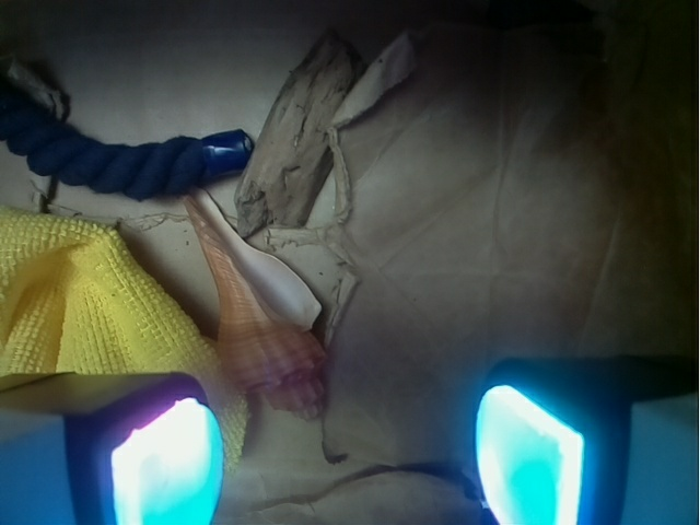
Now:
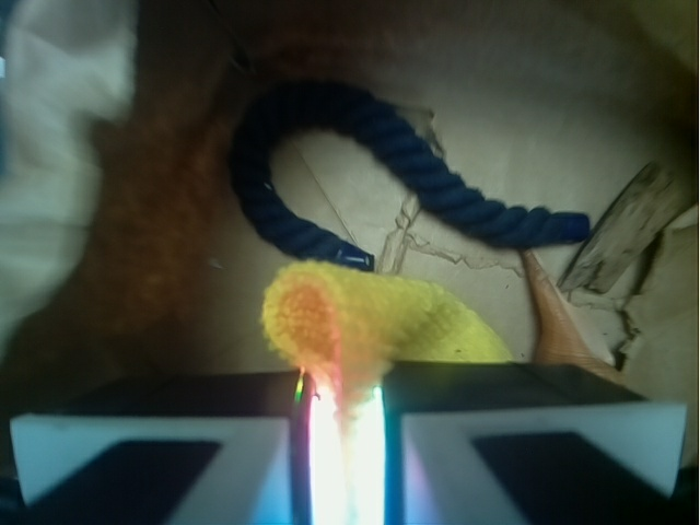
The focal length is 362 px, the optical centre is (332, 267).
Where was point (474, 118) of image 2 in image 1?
[90, 43]
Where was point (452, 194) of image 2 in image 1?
[59, 149]
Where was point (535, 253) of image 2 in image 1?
[202, 196]
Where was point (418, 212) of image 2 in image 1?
[54, 182]
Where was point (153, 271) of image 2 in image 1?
out of view
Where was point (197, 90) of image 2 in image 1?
out of view
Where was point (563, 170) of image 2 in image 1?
[210, 77]
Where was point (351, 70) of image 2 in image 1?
out of view
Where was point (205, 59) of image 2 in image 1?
out of view
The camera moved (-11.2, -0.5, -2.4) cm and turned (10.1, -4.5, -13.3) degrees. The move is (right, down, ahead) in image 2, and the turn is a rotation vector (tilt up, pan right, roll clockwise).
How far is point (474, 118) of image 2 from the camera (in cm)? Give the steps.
Match in image 1: (90, 43)
Lens distortion: too large to triangulate
Depth: about 14.9 cm
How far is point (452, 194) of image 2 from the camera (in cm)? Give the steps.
Match in image 1: (59, 149)
Lens distortion: too large to triangulate
Depth: about 13.7 cm
